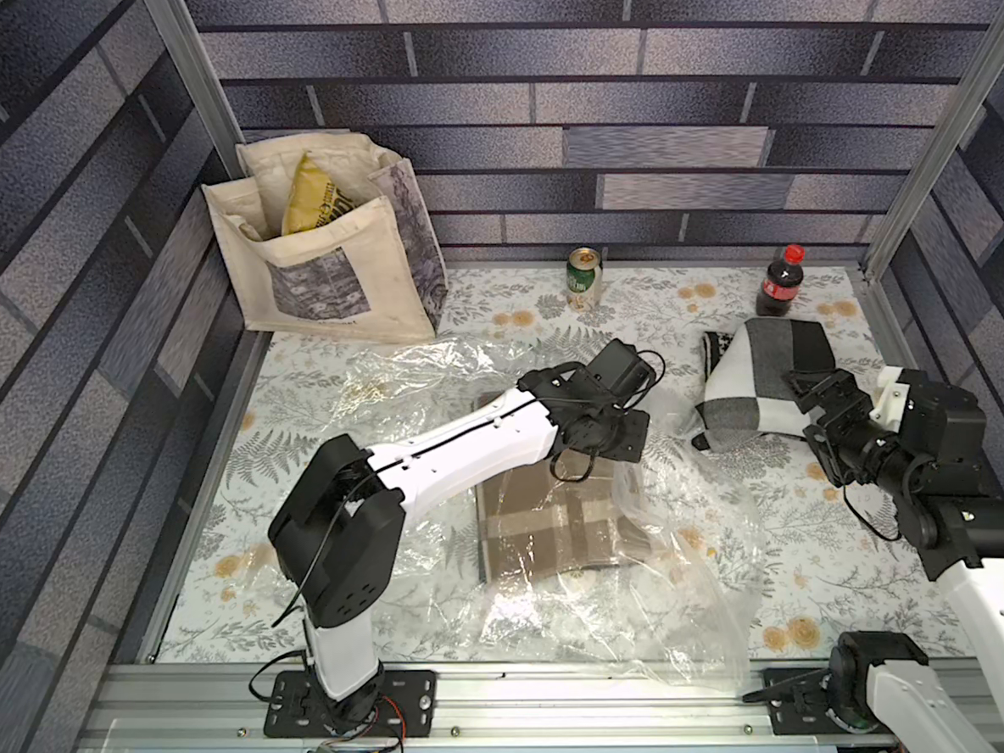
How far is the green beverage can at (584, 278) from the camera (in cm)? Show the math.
Real size ≈ 12.0 cm
Edges: (584, 245), (584, 310)
Size in pixels = 310 − 245 = 65 px
Focal length ≈ 610 px
Depth = focal length × real size / size in pixels = 610 × 12.0 / 65 = 112.6 cm
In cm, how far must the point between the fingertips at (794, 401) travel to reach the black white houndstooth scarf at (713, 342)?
28.7
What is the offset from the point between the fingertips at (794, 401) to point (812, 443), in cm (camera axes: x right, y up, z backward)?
2.1, -5.2, 0.3
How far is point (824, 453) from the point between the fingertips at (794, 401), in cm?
9.0
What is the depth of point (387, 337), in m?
1.110
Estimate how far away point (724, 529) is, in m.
0.899
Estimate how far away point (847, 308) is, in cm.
117.2
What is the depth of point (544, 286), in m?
1.201
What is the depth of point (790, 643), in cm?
80.0
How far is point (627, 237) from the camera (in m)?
1.239
